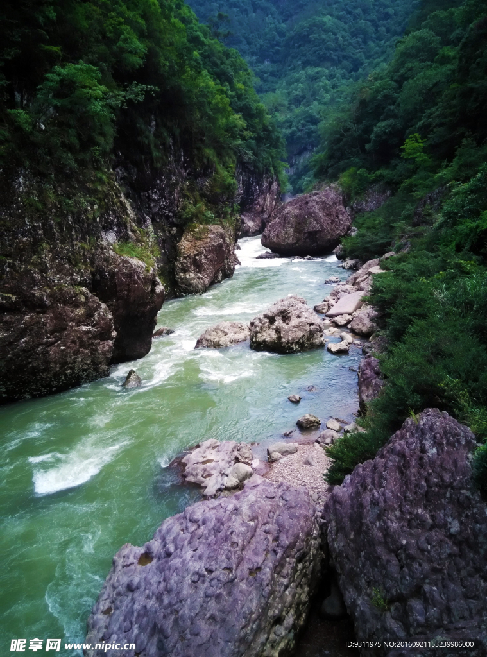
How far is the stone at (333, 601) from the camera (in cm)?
373.6
